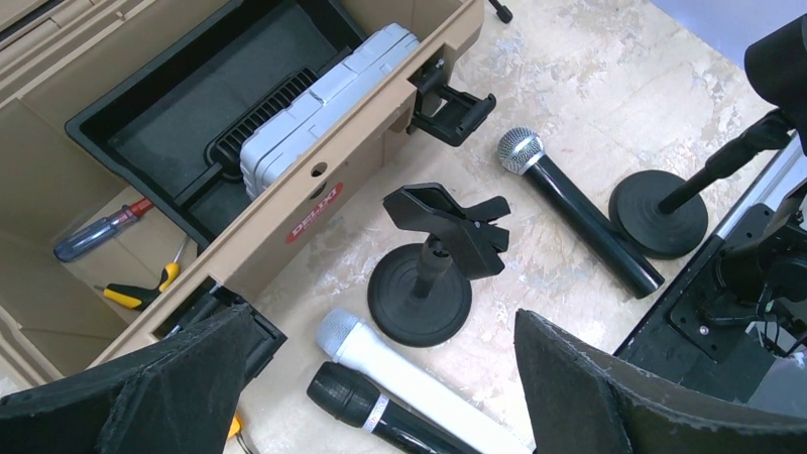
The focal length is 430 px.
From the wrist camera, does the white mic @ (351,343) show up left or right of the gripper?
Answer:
Left.
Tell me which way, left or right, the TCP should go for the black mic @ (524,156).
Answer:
Right.
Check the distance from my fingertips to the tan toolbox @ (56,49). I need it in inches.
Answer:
14.4 in.
